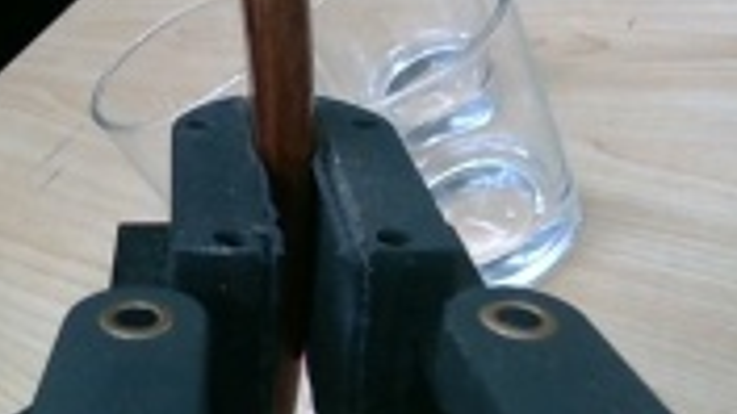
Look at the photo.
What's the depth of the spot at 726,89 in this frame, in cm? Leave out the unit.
30.8
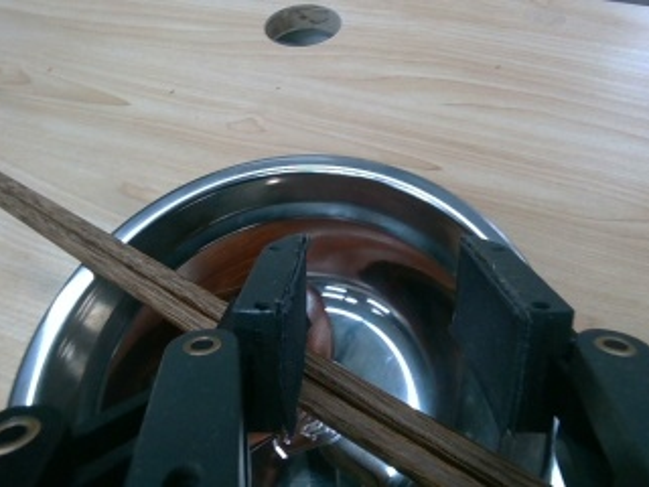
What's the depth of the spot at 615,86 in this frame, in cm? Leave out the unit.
23.0
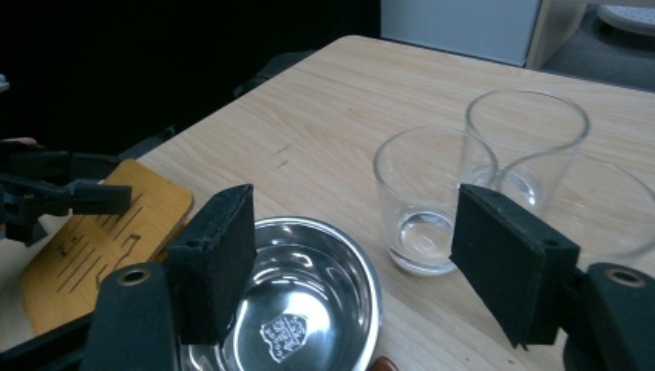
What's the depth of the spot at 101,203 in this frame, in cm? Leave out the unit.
26.1
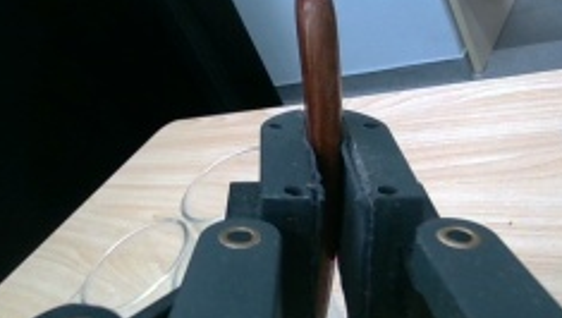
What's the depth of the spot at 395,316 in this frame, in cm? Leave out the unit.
8.5
